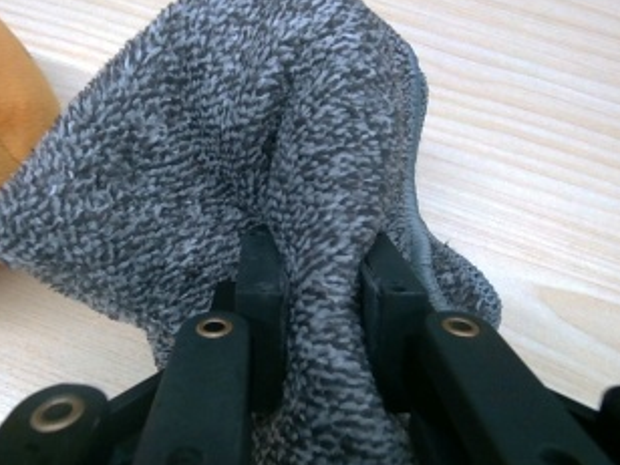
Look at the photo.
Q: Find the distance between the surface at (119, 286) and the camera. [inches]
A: 3.9
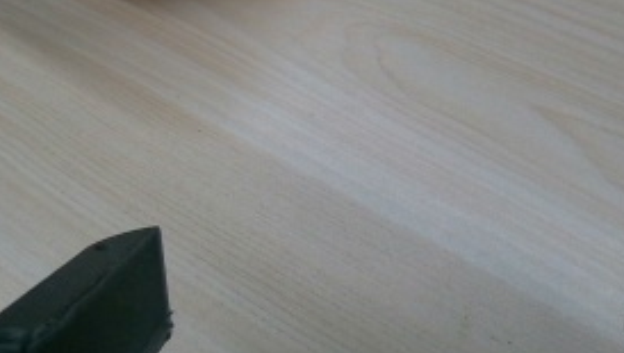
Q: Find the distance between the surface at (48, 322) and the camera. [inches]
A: 2.5
